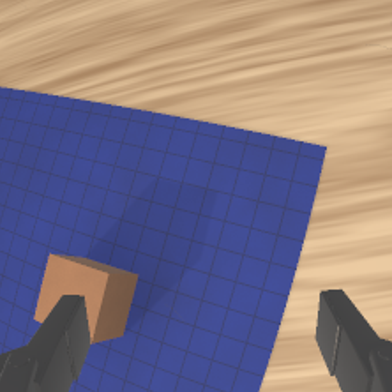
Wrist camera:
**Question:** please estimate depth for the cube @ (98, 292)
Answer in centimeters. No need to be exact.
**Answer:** about 21 centimeters

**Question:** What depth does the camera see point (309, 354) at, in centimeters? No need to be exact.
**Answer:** about 22 centimeters

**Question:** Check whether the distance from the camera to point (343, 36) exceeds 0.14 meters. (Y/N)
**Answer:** Y

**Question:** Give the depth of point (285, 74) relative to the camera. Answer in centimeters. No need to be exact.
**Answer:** about 25 centimeters

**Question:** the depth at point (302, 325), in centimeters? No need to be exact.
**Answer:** about 22 centimeters

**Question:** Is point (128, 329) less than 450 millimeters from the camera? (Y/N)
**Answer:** Y

